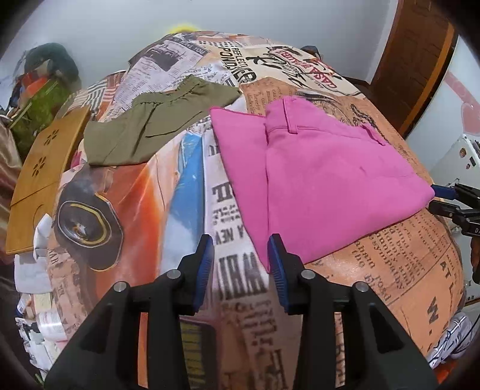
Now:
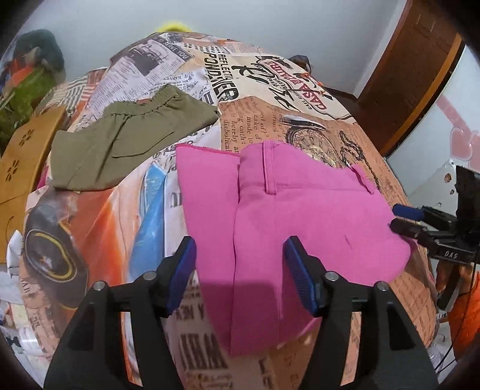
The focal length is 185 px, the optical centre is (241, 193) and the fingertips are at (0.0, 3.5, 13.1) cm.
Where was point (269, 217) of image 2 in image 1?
[293, 151]
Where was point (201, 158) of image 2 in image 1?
[232, 117]
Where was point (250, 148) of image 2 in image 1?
[273, 104]
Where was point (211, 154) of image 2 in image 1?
[240, 115]
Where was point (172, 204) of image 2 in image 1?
[210, 154]
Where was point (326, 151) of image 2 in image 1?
[340, 119]
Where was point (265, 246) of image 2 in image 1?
[292, 173]
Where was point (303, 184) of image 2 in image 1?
[320, 128]
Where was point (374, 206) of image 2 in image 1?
[386, 154]
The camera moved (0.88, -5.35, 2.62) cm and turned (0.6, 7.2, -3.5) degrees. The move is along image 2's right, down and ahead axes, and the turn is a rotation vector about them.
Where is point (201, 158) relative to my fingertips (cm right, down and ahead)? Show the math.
Same point in image 1: (232, 117)
Lens distortion: too large to triangulate
Depth ≈ 17.6 cm
Right of the camera = (x - centre x) * depth / focal length = (201 - 241) * 17.6 / 185 = -3.8 cm
Down from the camera = (y - centre y) * depth / focal length = (158 - 193) * 17.6 / 185 = -3.3 cm
Offset = (right, down, depth) - fingertips = (-3.8, -3.3, 17.6) - (0.0, 3.5, 13.1) = (-3.8, -6.8, 4.5) cm
Would the fingertips close on that exact spot? no
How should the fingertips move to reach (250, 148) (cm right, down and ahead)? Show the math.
Same point in image 1: (273, 104)
Lens distortion: too large to triangulate
Depth ≈ 16.8 cm
Right of the camera = (x - centre x) * depth / focal length = (250 - 241) * 16.8 / 185 = 0.8 cm
Down from the camera = (y - centre y) * depth / focal length = (148 - 193) * 16.8 / 185 = -4.1 cm
Offset = (right, down, depth) - fingertips = (0.8, -4.1, 16.8) - (0.0, 3.5, 13.1) = (0.8, -7.6, 3.7) cm
Would the fingertips close on that exact spot? no
